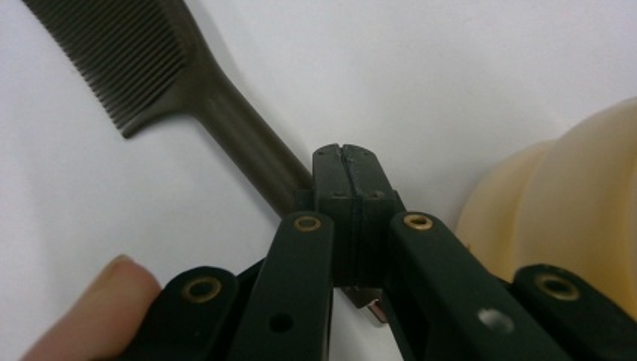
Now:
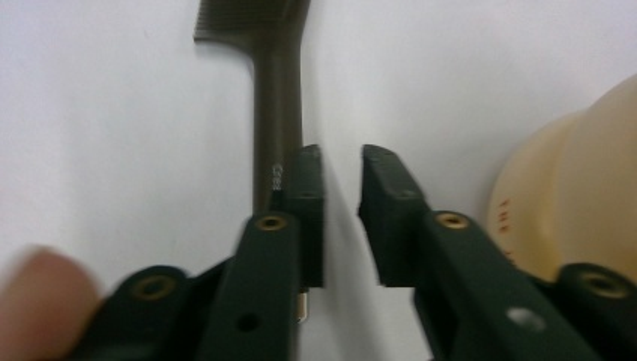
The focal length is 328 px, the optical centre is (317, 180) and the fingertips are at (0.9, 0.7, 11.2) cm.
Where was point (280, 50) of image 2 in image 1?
[214, 87]
